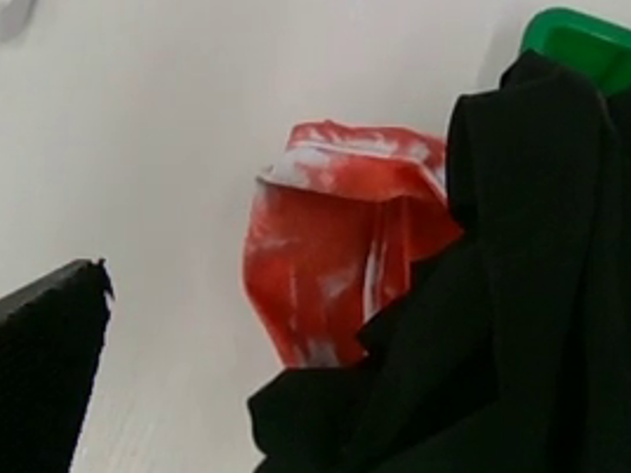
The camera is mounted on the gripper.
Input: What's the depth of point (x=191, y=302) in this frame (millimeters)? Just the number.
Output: 474
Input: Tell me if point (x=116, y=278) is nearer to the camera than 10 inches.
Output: no
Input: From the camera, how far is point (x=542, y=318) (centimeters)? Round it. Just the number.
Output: 23
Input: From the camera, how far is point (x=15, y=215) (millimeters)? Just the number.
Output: 484
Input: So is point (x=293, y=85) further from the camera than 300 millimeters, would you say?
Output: yes
